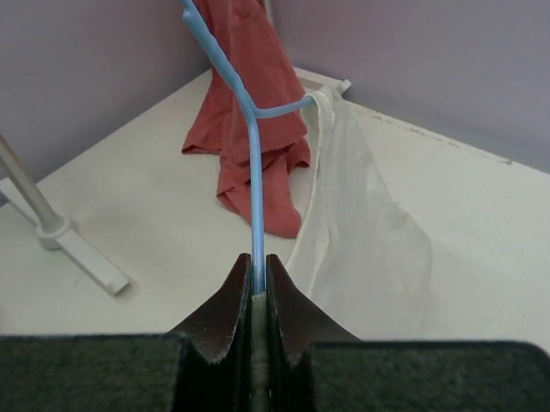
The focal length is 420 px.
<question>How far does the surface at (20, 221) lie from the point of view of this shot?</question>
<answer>Its depth is about 27.9 inches.</answer>
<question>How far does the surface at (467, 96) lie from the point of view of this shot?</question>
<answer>Its depth is about 27.6 inches.</answer>
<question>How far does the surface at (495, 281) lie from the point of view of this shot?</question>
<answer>Its depth is about 21.3 inches.</answer>
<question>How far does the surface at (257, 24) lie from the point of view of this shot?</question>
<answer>Its depth is about 20.4 inches.</answer>
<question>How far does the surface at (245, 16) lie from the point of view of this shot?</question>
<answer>Its depth is about 20.2 inches.</answer>
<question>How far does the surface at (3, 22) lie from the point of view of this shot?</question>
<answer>Its depth is about 25.9 inches.</answer>
